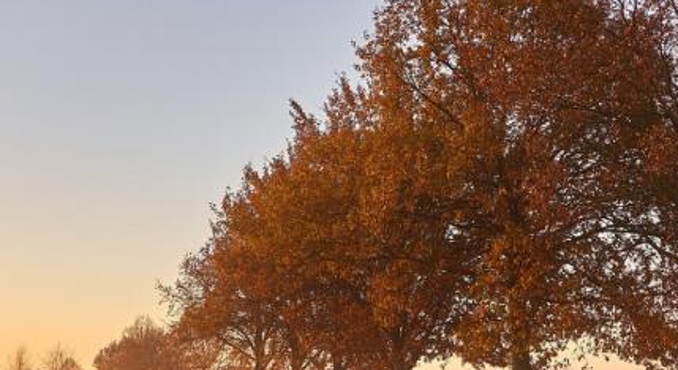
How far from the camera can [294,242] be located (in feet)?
98.8

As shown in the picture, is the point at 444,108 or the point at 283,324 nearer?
the point at 444,108

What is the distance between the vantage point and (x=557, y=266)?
21.8 m

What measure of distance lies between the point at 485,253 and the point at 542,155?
399cm

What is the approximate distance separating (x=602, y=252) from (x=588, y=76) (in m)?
4.93

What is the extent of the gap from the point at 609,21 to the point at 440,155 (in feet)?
19.6

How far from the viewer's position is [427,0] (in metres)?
25.8

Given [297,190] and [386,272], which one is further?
[297,190]

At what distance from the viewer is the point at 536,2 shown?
877 inches

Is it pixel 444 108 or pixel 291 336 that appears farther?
pixel 291 336

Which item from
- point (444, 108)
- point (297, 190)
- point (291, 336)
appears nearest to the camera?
point (444, 108)

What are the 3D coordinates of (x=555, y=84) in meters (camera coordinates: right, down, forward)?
(5.66, -2.62, 21.36)

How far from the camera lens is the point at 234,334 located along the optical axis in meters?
48.4

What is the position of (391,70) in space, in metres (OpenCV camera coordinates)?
(1.67, -3.62, 26.24)

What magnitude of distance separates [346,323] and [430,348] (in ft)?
11.4

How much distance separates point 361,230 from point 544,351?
7859 mm

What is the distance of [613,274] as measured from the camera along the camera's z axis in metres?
22.3

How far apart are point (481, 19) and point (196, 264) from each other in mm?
35278

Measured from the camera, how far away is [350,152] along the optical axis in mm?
27201

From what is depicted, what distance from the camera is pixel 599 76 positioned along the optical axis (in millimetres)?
21344

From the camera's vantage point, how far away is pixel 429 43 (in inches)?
1005

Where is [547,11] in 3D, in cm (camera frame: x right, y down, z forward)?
(563, -466, 2215)

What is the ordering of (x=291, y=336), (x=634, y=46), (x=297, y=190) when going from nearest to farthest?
(x=634, y=46) → (x=297, y=190) → (x=291, y=336)
